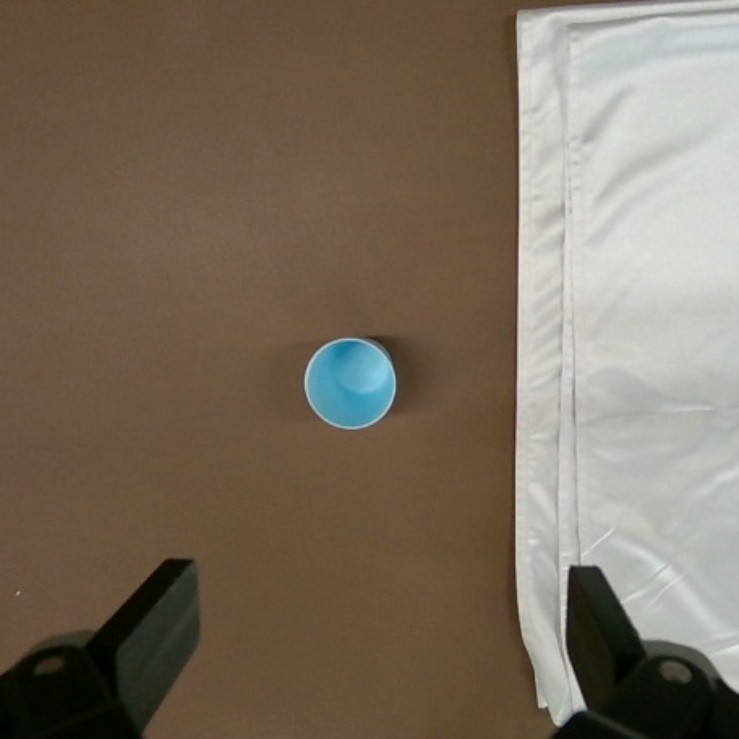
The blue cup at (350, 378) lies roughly 0.436 m from the fingertips.
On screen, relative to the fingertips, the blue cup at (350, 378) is higher.
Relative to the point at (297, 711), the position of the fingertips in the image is higher.
